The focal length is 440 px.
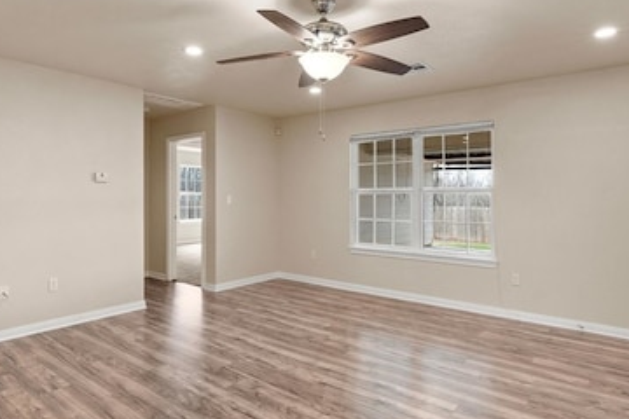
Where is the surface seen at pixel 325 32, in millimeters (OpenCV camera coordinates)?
(67, -1062, 2636)

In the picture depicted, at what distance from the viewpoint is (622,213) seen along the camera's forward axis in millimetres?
4074

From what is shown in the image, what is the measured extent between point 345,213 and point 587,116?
3.00 metres

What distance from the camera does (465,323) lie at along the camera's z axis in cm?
449

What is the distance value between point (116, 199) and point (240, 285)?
7.07ft

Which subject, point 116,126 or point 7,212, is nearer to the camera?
point 7,212

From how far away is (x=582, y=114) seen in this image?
168 inches

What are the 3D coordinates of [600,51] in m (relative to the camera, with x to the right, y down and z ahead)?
(2.36, -1.31, 3.67)

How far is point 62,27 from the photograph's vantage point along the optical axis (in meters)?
3.13

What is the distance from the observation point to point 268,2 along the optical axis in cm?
272

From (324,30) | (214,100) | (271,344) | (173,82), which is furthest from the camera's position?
(214,100)

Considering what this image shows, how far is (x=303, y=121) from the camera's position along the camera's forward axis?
6.46 metres

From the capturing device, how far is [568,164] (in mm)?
4368

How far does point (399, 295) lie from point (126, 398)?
140 inches

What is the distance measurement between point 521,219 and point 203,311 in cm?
359

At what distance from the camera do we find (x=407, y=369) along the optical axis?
3315 mm

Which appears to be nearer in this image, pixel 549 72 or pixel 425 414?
pixel 425 414

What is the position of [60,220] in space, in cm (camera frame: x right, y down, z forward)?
(-251, 11, 430)

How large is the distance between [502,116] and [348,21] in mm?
2525

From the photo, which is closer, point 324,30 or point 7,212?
point 324,30

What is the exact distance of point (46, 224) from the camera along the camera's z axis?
4.20 m

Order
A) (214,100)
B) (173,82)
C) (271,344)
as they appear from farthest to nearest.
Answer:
(214,100) > (173,82) > (271,344)

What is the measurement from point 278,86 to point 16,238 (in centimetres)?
295
